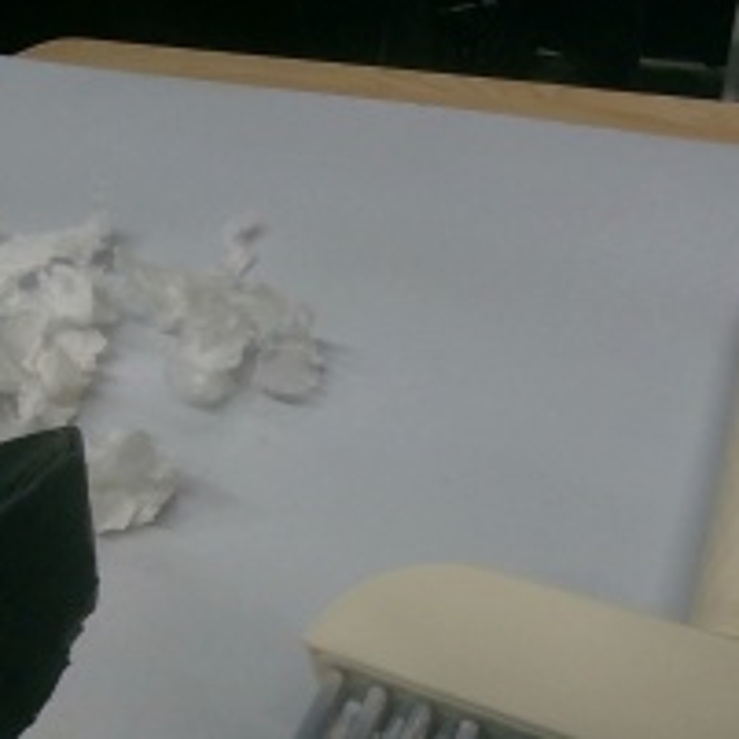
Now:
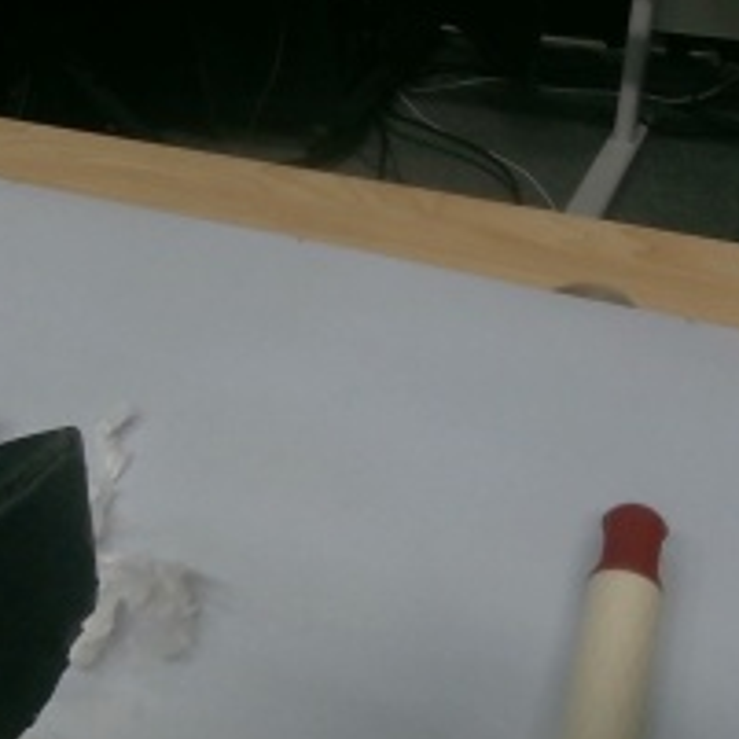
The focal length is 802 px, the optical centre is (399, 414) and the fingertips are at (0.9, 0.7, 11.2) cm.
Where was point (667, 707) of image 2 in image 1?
out of view
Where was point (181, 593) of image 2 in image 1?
[310, 342]
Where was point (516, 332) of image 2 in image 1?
[651, 166]
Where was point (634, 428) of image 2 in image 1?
out of view
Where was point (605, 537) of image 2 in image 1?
out of view
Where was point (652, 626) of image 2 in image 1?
out of view
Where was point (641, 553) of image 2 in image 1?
out of view
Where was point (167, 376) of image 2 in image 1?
[294, 197]
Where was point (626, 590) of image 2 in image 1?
out of view
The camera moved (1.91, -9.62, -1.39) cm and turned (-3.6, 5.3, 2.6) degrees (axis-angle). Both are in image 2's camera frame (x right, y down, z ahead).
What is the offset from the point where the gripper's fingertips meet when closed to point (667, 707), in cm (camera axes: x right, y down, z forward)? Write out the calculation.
Match in image 1: out of view, so can't triangulate
Depth ≈ 23.7 cm
Right of the camera = (x − centre x) × depth ÷ focal length = (667 − 399) × 23.7 ÷ 802 = 7.9 cm
Down from the camera = (y − centre y) × depth ÷ focal length = (707 − 414) × 23.7 ÷ 802 = 8.7 cm
Offset = (right, down, depth) − fingertips = (7.9, 8.7, 23.7) − (0.9, 0.7, 11.2) = (7.0, 8.0, 12.5) cm
Is that point where the fingertips would close? no
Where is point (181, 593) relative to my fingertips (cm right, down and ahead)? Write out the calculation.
Match in image 1: (310, 342)
Lens distortion: small
With the camera's turn undone = (310, 342) rotated by (3.6, -5.3, -2.6) degrees = (228, 295)
Parallax in y = 295 − 593 = -298 px
Pixels from centre = 295 − 414 = -119 px
Depth = (focal length × move down − pixels from centre × move ahead) ÷ parallax = (802 × (-9.62) − (-119) × (-1.39)) ÷ (-298) = (-7715.24 − 165.41) ÷ (-298) = -7880.65 ÷ (-298) = 26.4 cm
Right of the camera = (x − centre x) × depth ÷ focal length = (181 − 399) × 26.4 ÷ 802 = -7.2 cm
Down from the camera = (y − centre y) × depth ÷ focal length = (593 − 414) × 26.4 ÷ 802 = 5.9 cm
Offset = (right, down, depth) − fingertips = (-7.2, 5.9, 26.4) − (0.9, 0.7, 11.2) = (-8.1, 5.2, 15.2) cm
Is that point where the fingertips would close? no
